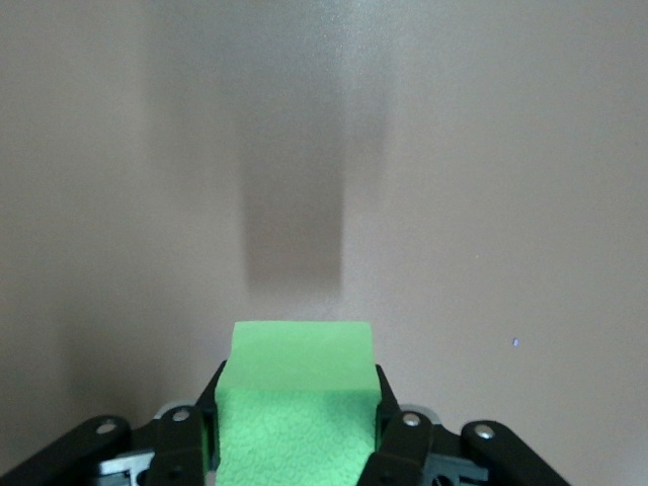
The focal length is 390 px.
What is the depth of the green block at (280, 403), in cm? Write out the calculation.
True size ≈ 5.4 cm
Opposite edges: (216, 403), (384, 403)
Size in pixels = 384 - 216 = 168 px
Distance = focal length * true size / size in pixels = 390 * 5.4 / 168 = 12.5 cm
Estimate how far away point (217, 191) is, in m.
0.252
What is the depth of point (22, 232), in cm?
25.3
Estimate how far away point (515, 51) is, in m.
0.242
